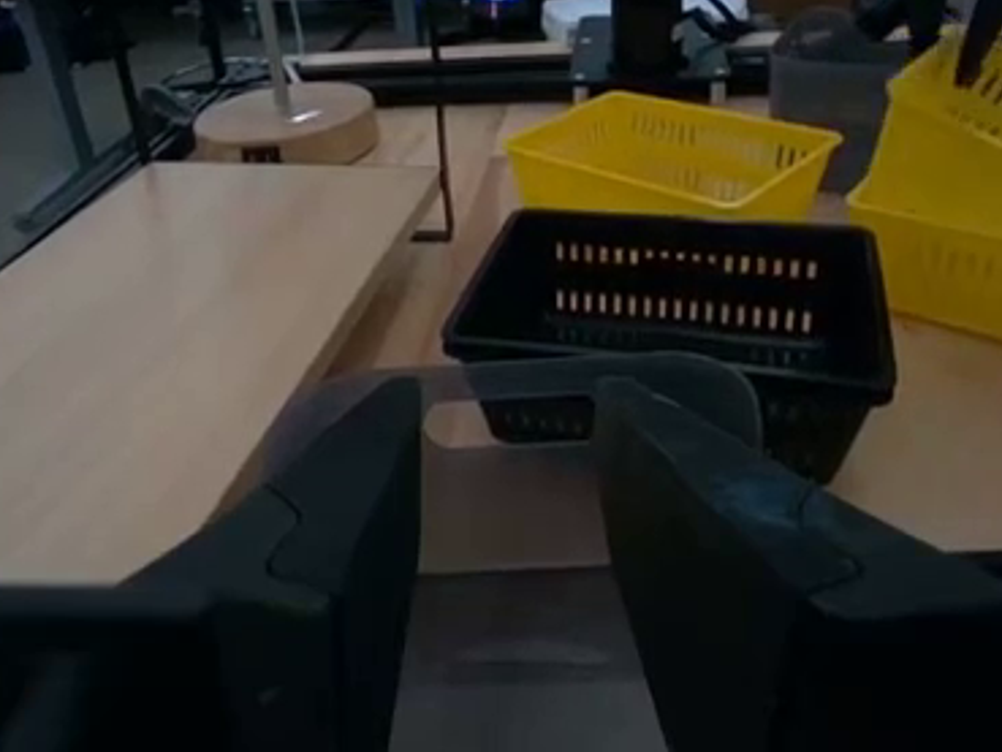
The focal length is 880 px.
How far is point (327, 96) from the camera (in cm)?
69.1
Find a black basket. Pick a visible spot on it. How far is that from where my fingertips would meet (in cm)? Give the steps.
Where the fingertips would meet: at (525, 425), depth ~ 11.0 cm
Black basket: at (753, 294), depth ~ 39.5 cm
Ahead = object depth - fingertip depth = 39.5 - 11.0 = 28.5 cm
Right of the fingertips ~ 12.9 cm
Down from the fingertips ~ -0.9 cm
Straight-line distance = sqrt(ahead**2 + right**2 + down**2) = sqrt(28.5**2 + 12.9**2 + (-0.9)**2) = 31.3 cm
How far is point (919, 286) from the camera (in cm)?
40.9
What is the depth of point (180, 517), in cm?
28.1
